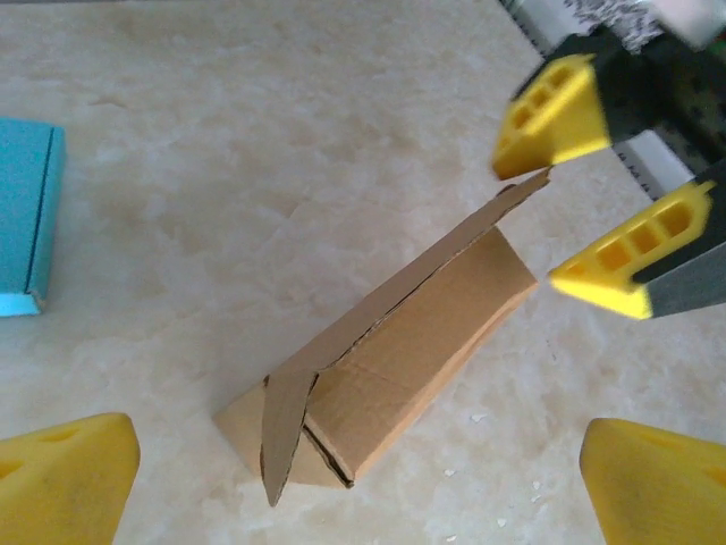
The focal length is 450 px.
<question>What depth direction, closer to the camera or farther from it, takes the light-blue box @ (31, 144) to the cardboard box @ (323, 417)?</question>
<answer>closer</answer>
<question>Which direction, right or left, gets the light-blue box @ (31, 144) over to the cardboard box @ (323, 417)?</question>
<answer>right</answer>
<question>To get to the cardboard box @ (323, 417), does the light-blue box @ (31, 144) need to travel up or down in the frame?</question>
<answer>down</answer>
